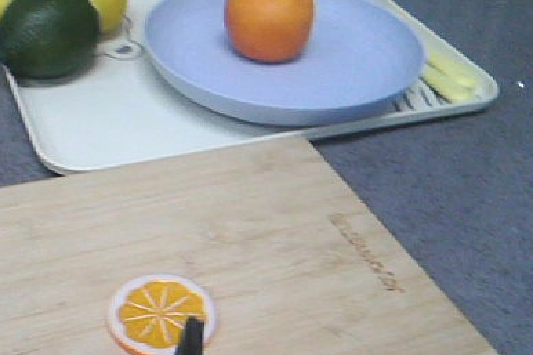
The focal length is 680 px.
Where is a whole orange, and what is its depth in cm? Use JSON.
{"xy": [268, 8], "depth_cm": 52.8}
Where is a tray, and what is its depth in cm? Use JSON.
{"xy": [115, 115], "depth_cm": 51.0}
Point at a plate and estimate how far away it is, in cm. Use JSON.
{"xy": [361, 57], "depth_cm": 58.2}
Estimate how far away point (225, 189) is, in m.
0.432
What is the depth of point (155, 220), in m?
0.408
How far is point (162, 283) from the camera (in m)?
0.365
